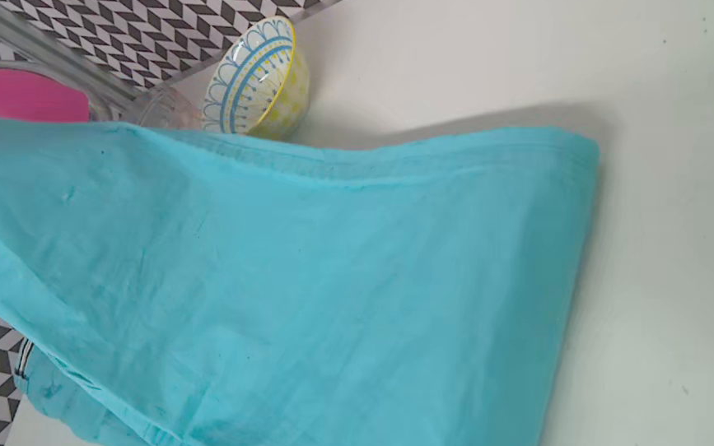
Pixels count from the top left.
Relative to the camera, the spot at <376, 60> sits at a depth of 44.1 cm.
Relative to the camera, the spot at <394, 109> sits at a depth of 40.6 cm.
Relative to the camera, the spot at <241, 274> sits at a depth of 37.0 cm.
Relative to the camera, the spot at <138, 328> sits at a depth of 35.6 cm.
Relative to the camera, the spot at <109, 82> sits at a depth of 71.6 cm.
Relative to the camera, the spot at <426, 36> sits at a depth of 41.6 cm.
